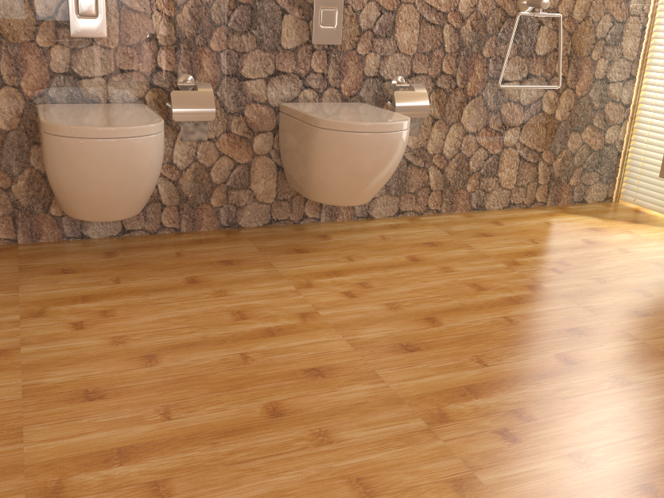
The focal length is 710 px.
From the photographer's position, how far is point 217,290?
7.36ft

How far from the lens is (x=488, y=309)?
7.29 ft

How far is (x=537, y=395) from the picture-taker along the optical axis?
173 cm

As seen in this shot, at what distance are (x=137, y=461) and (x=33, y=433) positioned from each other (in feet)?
0.82

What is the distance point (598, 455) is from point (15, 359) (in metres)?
1.39

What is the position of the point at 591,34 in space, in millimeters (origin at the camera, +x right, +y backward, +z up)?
(1171, -3232, 970)

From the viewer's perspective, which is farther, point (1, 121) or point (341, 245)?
point (341, 245)

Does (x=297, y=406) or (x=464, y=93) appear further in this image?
(x=464, y=93)

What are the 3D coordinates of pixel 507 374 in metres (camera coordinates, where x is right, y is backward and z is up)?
(0.45, -1.82, -0.32)

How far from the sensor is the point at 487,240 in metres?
2.91

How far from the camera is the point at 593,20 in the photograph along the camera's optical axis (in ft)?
10.5

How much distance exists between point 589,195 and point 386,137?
1577 mm

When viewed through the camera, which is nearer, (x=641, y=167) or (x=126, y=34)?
(x=126, y=34)

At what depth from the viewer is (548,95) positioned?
10.7 feet

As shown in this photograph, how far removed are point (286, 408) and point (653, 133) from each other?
2.62 m

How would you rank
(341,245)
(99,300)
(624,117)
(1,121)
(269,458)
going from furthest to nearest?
(624,117)
(341,245)
(1,121)
(99,300)
(269,458)

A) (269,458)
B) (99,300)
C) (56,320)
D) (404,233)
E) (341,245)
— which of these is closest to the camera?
(269,458)

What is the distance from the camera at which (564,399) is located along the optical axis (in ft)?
5.65

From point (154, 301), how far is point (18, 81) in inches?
36.1

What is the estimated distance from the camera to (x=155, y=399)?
1609 mm

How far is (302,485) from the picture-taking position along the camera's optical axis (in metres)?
1.35

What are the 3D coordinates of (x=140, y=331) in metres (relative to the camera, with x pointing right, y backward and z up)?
(-0.53, -1.93, -0.23)

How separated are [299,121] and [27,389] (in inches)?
53.7
